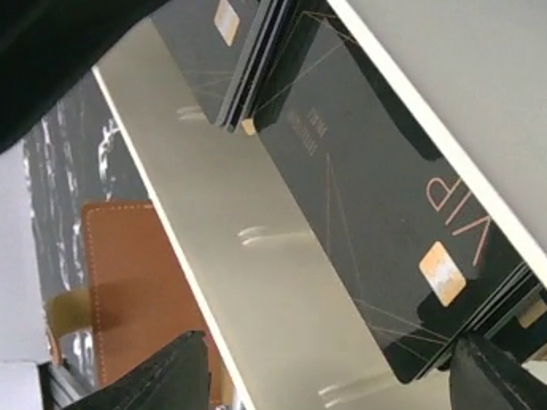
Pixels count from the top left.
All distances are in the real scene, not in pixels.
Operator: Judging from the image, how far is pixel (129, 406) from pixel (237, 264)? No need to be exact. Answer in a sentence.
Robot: distance from pixel (129, 406) to pixel (237, 264) is roughly 101 millimetres
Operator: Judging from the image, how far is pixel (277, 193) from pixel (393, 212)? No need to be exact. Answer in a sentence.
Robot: distance from pixel (277, 193) to pixel (393, 212) is roughly 84 millimetres
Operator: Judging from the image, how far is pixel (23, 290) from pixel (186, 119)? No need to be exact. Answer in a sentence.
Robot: distance from pixel (23, 290) to pixel (186, 119) is roughly 574 millimetres
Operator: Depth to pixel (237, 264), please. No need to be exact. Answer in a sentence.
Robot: Measured from the camera, pixel (237, 264) is 200 millimetres away.
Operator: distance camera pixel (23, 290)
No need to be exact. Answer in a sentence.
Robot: As far as I can tell, pixel (23, 290) is 744 millimetres from the camera.
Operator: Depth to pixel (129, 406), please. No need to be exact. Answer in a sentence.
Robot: Measured from the camera, pixel (129, 406) is 99 millimetres away.
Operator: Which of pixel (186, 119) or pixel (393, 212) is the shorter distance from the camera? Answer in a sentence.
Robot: Comparing pixel (186, 119) with pixel (393, 212), the nearer to the camera is pixel (393, 212).
